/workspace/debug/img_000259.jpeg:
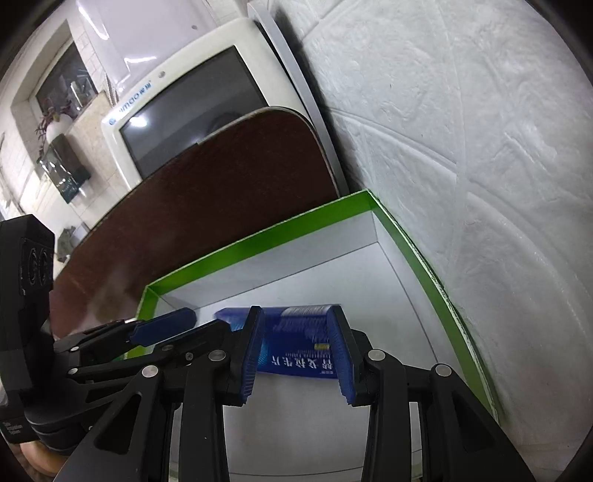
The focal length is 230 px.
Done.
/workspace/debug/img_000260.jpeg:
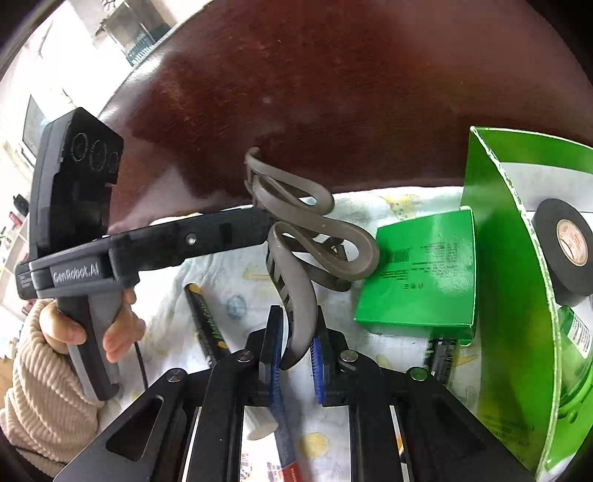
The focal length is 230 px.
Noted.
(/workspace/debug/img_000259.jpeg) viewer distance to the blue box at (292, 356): 14.6 cm
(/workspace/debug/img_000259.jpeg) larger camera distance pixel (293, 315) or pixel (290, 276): pixel (290, 276)
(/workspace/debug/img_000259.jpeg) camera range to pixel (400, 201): 13.1 cm
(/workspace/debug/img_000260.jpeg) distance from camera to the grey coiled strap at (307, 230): 11.1 cm
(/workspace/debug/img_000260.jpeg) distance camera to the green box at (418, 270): 9.4 cm
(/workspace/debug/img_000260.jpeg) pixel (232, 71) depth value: 9.1 cm
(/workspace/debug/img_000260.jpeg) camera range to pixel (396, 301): 9.6 cm
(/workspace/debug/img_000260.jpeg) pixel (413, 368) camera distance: 6.5 cm
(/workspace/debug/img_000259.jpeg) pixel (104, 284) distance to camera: 24.6 cm
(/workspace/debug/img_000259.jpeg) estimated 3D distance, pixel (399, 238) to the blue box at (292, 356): 11.2 cm
